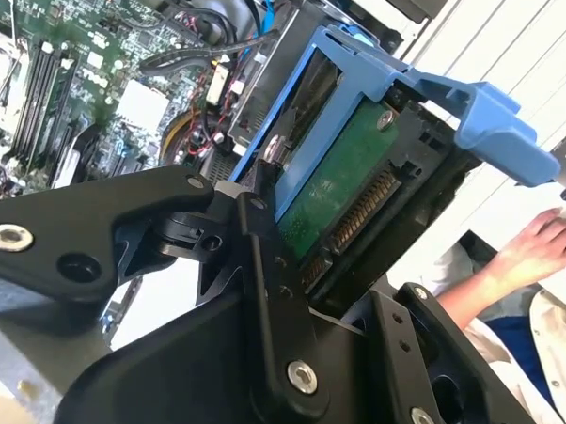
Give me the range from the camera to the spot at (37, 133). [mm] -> 398 mm.
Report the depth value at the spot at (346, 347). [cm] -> 9.0 cm.
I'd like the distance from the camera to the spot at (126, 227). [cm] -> 8.7 cm.
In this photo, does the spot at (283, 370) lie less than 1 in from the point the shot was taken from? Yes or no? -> No.
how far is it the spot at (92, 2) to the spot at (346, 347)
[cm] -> 40.1 cm.
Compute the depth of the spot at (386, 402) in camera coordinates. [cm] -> 7.5 cm.
